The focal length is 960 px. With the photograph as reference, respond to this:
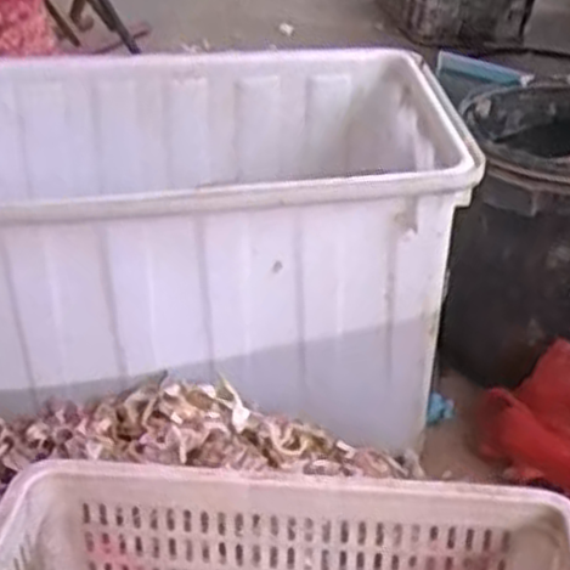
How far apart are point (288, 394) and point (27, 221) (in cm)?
40.3

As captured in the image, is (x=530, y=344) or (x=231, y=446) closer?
(x=231, y=446)

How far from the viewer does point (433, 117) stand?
130.0 cm

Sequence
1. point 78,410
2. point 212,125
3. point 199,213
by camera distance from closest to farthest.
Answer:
point 199,213 < point 78,410 < point 212,125

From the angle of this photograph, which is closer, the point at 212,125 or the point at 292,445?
the point at 292,445

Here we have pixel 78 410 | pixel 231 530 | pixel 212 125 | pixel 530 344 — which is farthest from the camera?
pixel 212 125

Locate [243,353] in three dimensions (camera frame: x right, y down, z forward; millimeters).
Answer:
(-52, 86, 1202)

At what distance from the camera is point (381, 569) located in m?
0.92

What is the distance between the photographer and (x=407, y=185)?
111.7cm

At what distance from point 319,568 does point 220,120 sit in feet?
2.89

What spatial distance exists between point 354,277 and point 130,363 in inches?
11.72

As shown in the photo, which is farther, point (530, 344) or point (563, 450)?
point (530, 344)

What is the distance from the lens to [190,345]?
3.883ft

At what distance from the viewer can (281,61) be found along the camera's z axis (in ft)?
5.11

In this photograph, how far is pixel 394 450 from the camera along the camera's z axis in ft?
4.31

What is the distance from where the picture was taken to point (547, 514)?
2.866 ft

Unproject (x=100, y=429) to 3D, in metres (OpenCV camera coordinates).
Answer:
(-0.228, 0.179, 1.169)

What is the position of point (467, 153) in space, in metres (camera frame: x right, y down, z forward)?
(0.220, -0.158, 1.170)

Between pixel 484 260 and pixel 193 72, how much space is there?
0.55 meters

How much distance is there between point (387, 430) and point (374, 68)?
60.8 cm

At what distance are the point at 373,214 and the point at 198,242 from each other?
0.21m

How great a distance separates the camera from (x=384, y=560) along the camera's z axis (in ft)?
2.99

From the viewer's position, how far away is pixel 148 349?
1.17m
